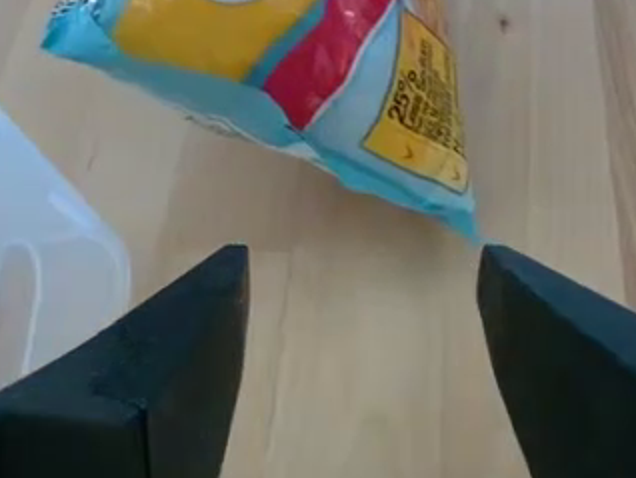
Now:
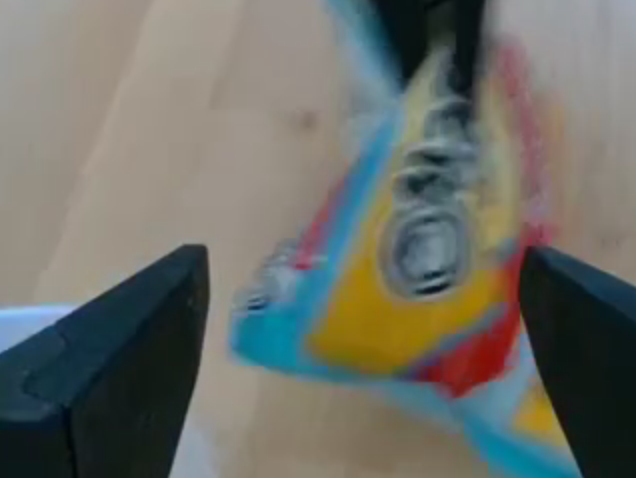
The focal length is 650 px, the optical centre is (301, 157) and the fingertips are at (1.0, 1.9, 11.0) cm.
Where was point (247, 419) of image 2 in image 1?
[162, 208]
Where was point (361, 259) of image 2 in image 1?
out of view
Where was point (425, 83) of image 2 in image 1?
out of view
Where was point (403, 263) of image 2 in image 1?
out of view
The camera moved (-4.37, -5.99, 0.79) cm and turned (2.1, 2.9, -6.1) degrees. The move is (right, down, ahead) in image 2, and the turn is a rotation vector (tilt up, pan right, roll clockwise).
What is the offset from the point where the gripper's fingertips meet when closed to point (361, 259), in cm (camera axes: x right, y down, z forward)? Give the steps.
In image 1: out of view, so can't triangulate
Depth ≈ 12.9 cm
Right of the camera = (x - centre x) * depth / focal length = (361 - 301) * 12.9 / 650 = 1.2 cm
Down from the camera = (y - centre y) * depth / focal length = (259 - 157) * 12.9 / 650 = 2.0 cm
From the fingertips = (right, down, depth) - fingertips = (1.2, 2.0, 12.9) - (1.0, 1.9, 11.0) = (0.2, 0.1, 1.9) cm
Between the fingers? no
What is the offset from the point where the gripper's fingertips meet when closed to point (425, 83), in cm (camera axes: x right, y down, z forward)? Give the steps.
In image 1: out of view, so can't triangulate
Depth ≈ 14.7 cm
Right of the camera = (x - centre x) * depth / focal length = (425 - 301) * 14.7 / 650 = 2.8 cm
Down from the camera = (y - centre y) * depth / focal length = (83 - 157) * 14.7 / 650 = -1.7 cm
From the fingertips = (right, down, depth) - fingertips = (2.8, -1.7, 14.7) - (1.0, 1.9, 11.0) = (1.8, -3.6, 3.7) cm
Between the fingers? no
